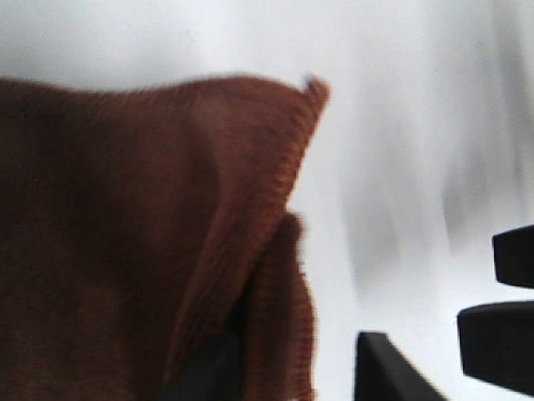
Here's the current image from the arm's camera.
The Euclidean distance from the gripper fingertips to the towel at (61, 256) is 9 cm.
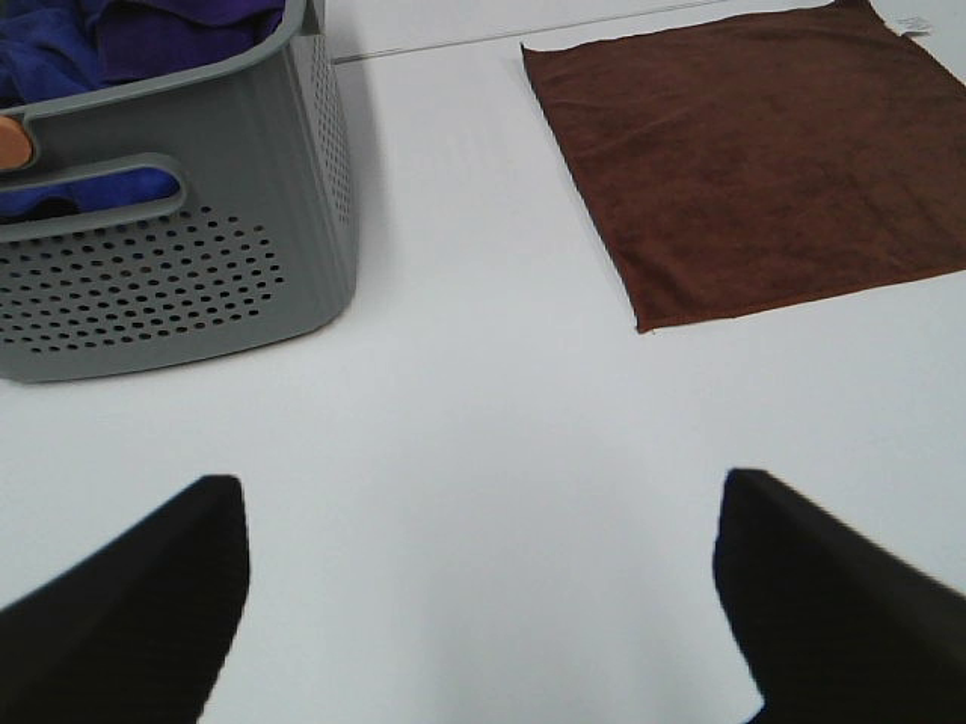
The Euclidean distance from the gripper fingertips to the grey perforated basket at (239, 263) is 32 cm.
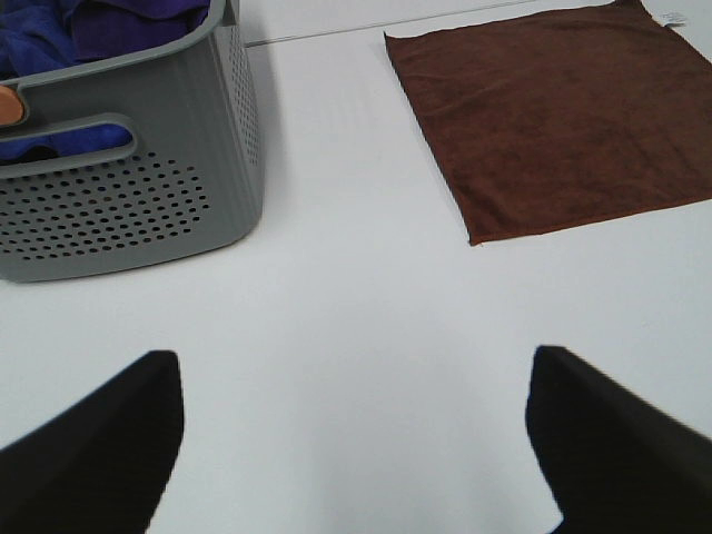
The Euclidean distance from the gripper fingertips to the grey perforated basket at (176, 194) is 32 cm.
